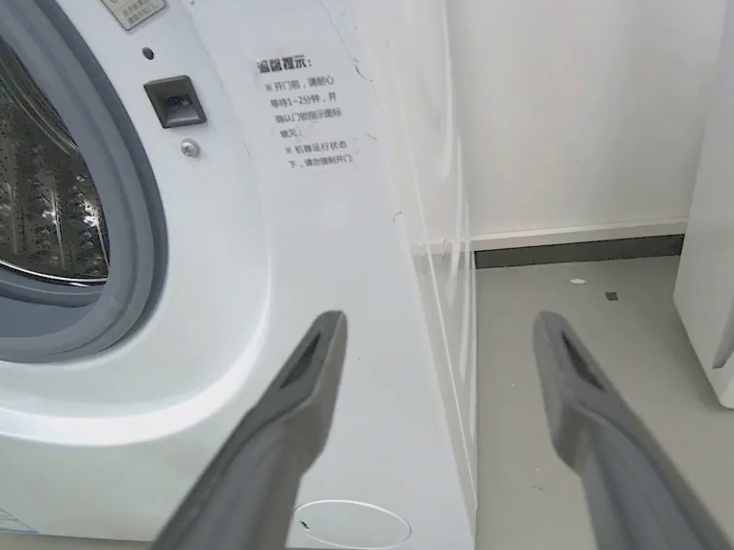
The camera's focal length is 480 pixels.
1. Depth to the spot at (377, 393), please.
31.7 cm
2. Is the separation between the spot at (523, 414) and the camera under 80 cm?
yes
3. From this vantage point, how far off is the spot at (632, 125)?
66.6 cm
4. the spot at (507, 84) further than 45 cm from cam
yes
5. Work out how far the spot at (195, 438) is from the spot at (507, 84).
60.2 cm
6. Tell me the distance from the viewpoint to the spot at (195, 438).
38.9 cm
